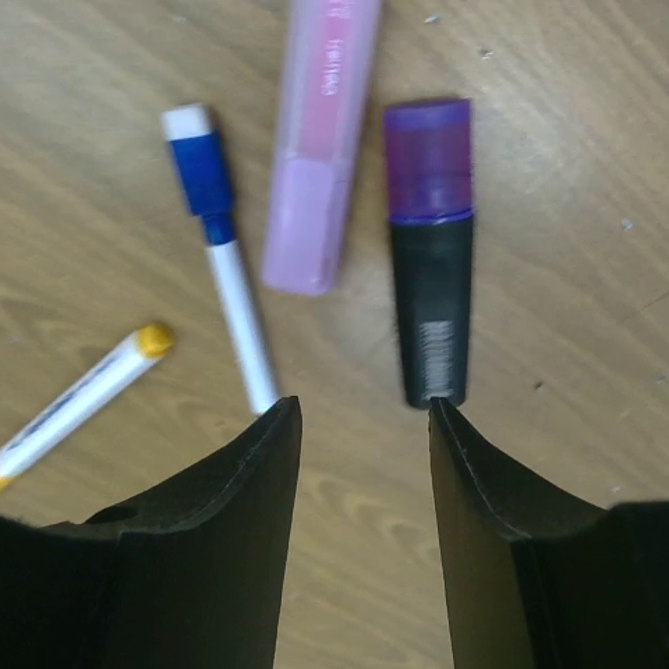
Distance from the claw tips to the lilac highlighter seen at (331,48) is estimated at 4 in.
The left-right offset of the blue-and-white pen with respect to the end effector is 2 in to the left.
